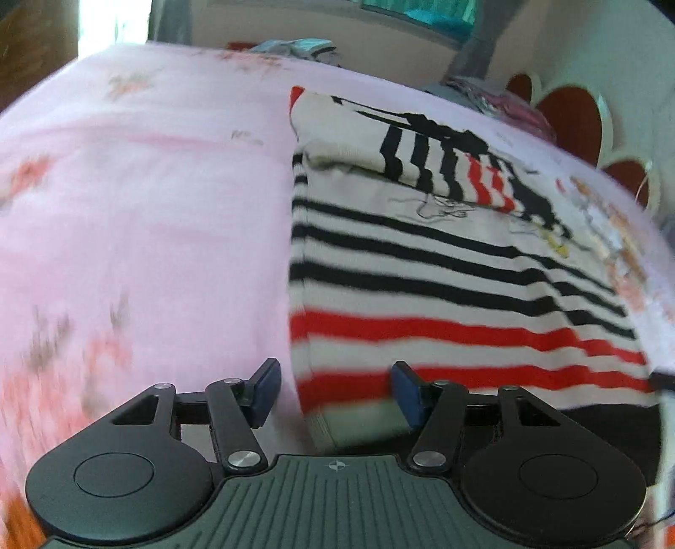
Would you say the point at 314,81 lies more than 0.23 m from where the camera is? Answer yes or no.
Yes
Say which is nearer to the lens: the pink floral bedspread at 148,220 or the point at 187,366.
point at 187,366
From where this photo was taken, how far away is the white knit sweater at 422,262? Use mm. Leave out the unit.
228
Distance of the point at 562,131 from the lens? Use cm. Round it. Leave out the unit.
126
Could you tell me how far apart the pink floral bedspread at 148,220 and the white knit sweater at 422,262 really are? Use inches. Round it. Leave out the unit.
8
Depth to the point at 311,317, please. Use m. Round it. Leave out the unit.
0.18
